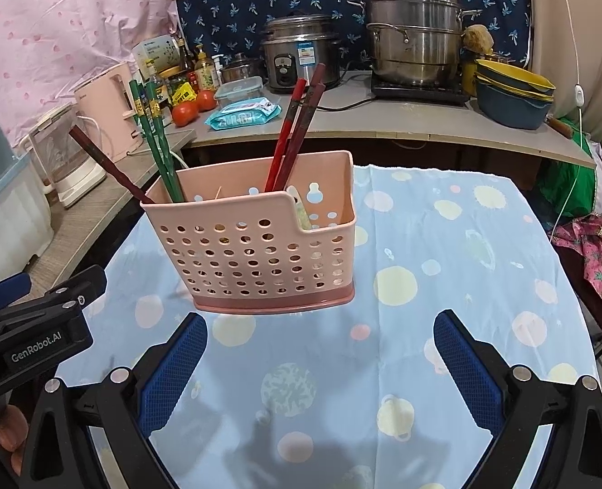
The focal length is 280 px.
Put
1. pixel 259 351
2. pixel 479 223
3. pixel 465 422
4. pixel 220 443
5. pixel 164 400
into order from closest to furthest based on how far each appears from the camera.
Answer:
pixel 164 400, pixel 465 422, pixel 220 443, pixel 259 351, pixel 479 223

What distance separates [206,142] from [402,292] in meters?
0.59

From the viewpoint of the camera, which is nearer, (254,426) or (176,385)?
(176,385)

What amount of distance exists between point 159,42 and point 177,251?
1.16 meters

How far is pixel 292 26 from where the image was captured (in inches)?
25.94

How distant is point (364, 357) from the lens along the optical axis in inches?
9.74

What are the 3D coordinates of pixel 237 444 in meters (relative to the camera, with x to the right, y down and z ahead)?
(-0.061, 0.180, 0.202)

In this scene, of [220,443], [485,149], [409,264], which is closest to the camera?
[220,443]

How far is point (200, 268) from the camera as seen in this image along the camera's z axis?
0.858 feet

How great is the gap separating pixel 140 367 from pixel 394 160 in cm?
70.9

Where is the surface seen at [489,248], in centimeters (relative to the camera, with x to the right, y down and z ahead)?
(25.0, 0.6, 31.4)

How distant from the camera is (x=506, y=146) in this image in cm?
47.0

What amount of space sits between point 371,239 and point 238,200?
0.679 ft

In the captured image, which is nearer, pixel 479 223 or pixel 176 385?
pixel 176 385

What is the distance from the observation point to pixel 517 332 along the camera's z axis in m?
0.23

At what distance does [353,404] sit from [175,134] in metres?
0.73

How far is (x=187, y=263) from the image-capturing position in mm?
259

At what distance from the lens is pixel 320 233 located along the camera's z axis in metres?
0.23

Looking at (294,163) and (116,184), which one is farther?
(116,184)

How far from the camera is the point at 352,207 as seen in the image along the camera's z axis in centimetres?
24.6

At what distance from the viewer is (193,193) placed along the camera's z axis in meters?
0.27

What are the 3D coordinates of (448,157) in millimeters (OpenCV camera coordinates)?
(384, -229, 639)

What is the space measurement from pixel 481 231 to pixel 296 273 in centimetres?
27.1
